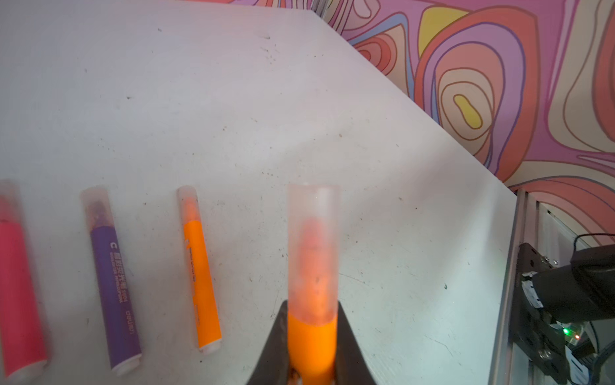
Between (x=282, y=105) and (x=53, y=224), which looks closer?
(x=53, y=224)

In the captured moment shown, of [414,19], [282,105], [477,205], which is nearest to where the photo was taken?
[282,105]

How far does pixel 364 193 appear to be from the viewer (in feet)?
1.046

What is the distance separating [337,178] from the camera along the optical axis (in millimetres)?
315

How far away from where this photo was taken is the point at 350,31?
0.673m

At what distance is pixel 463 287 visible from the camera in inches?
11.45

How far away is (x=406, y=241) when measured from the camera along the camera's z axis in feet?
0.973

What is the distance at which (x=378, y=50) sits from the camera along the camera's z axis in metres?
0.639

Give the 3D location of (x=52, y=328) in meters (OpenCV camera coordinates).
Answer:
(-0.165, 0.082, 0.145)

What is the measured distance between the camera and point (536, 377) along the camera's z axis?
0.852 feet

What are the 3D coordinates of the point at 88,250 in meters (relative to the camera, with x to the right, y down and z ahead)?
(-0.169, 0.042, 0.173)

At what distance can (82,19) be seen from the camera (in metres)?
0.299

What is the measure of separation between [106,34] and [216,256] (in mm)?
333

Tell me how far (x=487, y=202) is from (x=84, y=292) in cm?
57.6

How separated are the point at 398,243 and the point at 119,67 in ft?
1.364

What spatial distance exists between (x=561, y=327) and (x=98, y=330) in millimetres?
509

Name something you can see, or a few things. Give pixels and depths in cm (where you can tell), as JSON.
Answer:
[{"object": "translucent pen cap", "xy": [313, 234]}, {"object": "neon orange pen", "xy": [311, 348], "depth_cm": 6.5}]

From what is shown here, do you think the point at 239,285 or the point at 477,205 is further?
the point at 477,205
